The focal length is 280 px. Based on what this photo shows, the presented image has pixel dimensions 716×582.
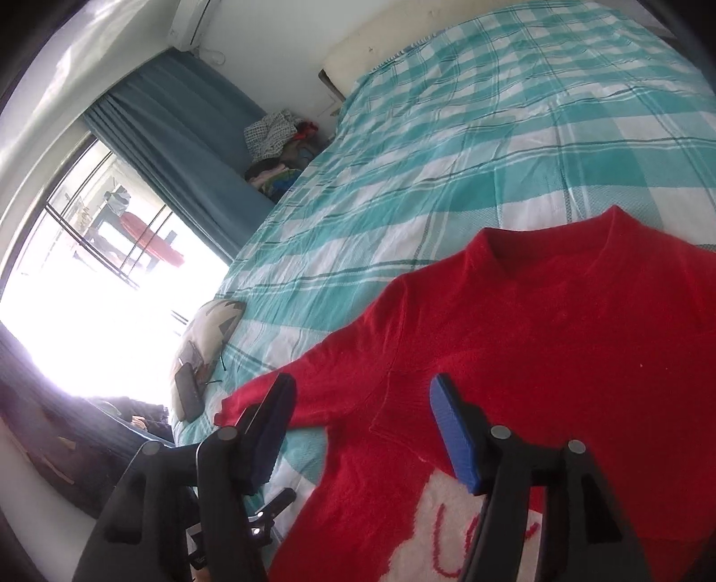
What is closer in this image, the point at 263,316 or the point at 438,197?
the point at 438,197

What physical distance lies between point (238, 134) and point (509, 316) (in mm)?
2509

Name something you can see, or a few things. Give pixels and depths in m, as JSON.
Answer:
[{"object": "blue curtain", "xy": [179, 126], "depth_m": 1.439}, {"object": "sweater", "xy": [559, 322], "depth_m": 0.160}, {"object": "dark phone", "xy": [189, 394], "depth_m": 0.610}]

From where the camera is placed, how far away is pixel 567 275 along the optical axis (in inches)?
6.72

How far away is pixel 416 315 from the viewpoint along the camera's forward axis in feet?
0.86

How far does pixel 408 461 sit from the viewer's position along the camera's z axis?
0.19 m

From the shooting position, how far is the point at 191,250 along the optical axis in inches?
95.01

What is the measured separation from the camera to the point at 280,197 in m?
1.93

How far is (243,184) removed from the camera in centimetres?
177.4

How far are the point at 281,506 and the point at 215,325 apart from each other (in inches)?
24.09

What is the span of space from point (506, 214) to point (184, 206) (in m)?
2.04

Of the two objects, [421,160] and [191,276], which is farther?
[191,276]

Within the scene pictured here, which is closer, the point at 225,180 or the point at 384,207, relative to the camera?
the point at 384,207

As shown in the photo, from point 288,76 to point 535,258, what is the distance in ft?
7.57

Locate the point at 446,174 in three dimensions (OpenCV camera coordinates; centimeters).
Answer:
(13.1, -20.5, 37.5)

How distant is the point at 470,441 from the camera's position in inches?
2.93

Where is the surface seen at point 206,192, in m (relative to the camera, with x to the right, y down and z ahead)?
(-1.091, -0.816, 1.597)

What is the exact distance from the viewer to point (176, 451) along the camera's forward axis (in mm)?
66
